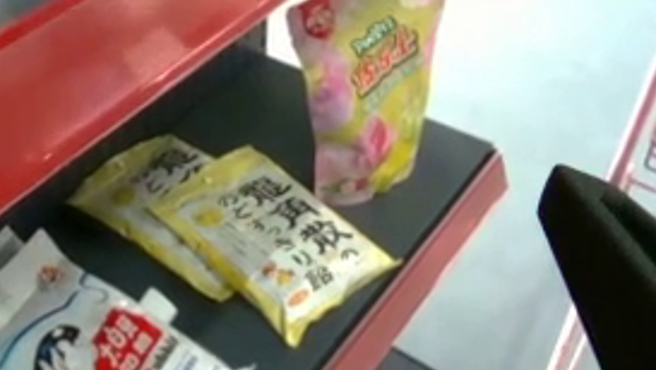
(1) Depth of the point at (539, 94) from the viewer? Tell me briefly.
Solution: Somewhere near 181.9 centimetres.
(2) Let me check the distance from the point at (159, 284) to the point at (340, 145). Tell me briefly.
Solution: Around 20.2 centimetres, point to point.
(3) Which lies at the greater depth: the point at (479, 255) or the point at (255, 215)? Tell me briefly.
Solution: The point at (479, 255) is deeper.
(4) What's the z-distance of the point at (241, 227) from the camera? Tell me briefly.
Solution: It's 69.3 centimetres away.
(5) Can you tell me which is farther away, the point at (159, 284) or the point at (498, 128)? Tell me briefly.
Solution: The more distant is the point at (498, 128).
